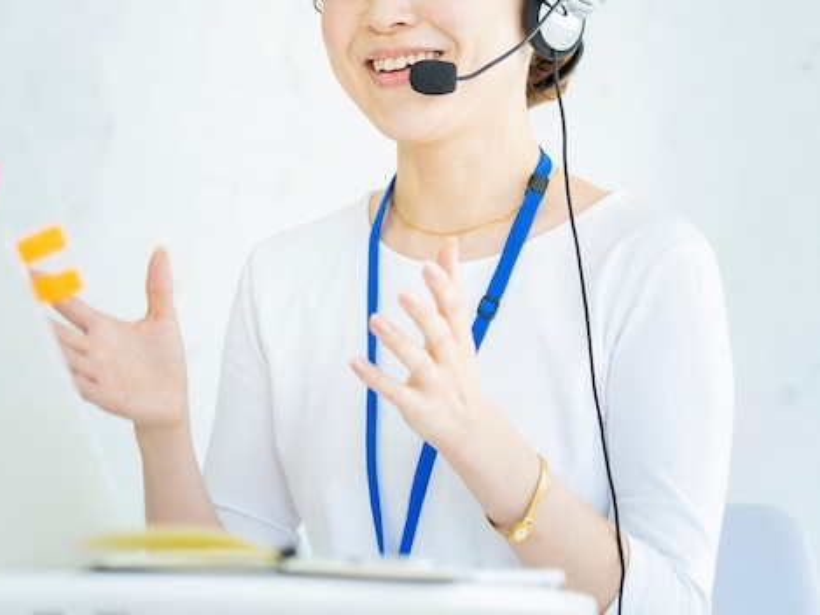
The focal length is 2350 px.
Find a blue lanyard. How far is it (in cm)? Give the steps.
Pixel: (478, 338)
Endpoints: (380, 554), (541, 149)
Size in the image = sqrt((541 - 380)^2 + (554 - 149)^2) = 436 px
True size: about 37.3 cm
Depth = focal length * true size / size in the image = 2350 * 37.3 / 436 = 201.0 cm
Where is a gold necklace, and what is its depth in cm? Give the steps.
Pixel: (455, 231)
Endpoints: (399, 221), (518, 210)
Size in the image = sqrt((518 - 399)^2 + (221 - 210)^2) = 120 px
True size: about 10.8 cm
Depth = focal length * true size / size in the image = 2350 * 10.8 / 120 = 211.5 cm
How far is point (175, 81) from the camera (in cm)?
277.8
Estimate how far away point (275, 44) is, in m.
2.781
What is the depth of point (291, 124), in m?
2.783
